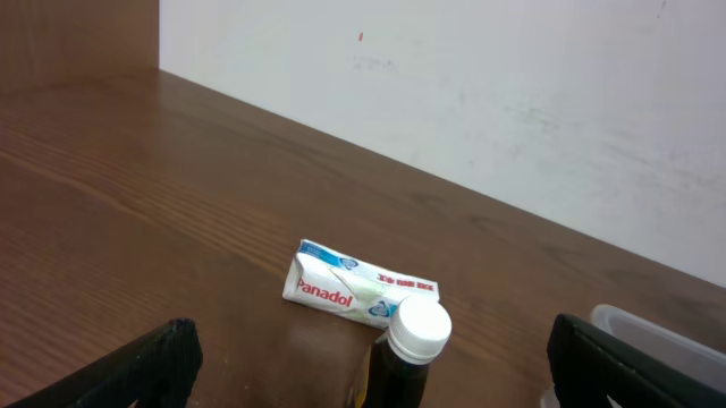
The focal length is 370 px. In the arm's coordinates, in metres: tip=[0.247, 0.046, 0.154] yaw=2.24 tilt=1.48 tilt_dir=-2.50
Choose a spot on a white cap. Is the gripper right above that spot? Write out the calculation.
White cap: pixel (420, 329)
Spot straight below the gripper: below the image
Error right in the image ~ 0.047 m
Error up in the image ~ 0.061 m
Image right, in the arm's axes = (cos(yaw), sin(yaw)) = (cos(2.24), sin(2.24)) = (-0.620, 0.784)
Image up, in the arm's axes = (-sin(yaw), cos(yaw)) = (-0.784, -0.620)
Move = error right * image right + error up * image up = 0.047 * (-0.620, 0.784) + 0.061 * (-0.784, -0.620) = (-0.077, -0.001) m
Goal = tip + move = (0.247, 0.046) + (-0.077, -0.001) = (0.170, 0.045) m
Distance to move = sqrt((-0.077)**2 + (-0.001)**2) = 0.077 m
Lined up (within 0.02 m)? 0.077 >= 0.02, so no
